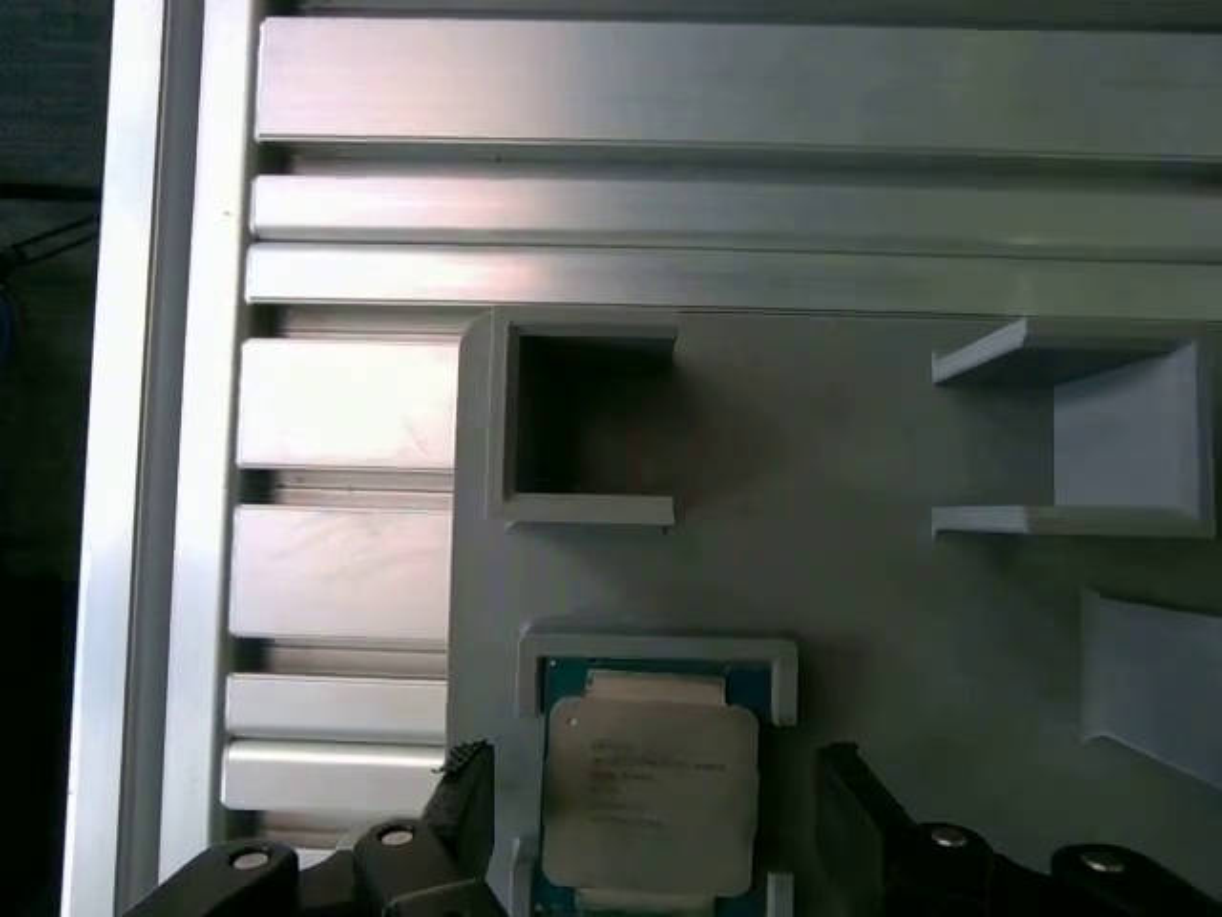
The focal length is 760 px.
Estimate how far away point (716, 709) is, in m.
0.15
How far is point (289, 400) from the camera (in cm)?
18.0
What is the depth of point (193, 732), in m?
0.18
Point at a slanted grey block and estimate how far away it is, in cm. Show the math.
Location: (1131, 386)
Endpoints: (1073, 323), (1073, 533)
Size in pixels = 533 − 323 = 210 px
True size ≈ 3.7 cm
Depth = focal length × true size / size in pixels = 760 × 3.7 / 210 = 13.4 cm
